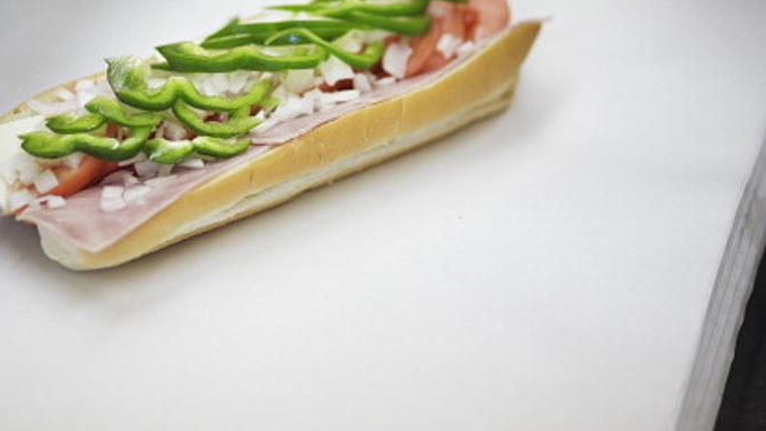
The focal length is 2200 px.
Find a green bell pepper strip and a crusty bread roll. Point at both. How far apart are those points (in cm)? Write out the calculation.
Green bell pepper strip: pixel (234, 58), depth: about 75.4 cm
Crusty bread roll: pixel (319, 148), depth: about 75.2 cm
Offset in the image plane: about 4.2 cm
Depth offset = 75.4 - 75.2 = 0.2 cm
Distance = sqrt(offset in the image plane^2 + depth offset^2) = sqrt(4.2^2 + 0.2^2) = 4.2 cm
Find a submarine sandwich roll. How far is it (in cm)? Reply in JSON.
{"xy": [250, 114], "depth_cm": 76.0}
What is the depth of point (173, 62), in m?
0.753
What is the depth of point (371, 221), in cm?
75.2
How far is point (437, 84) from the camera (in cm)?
78.2
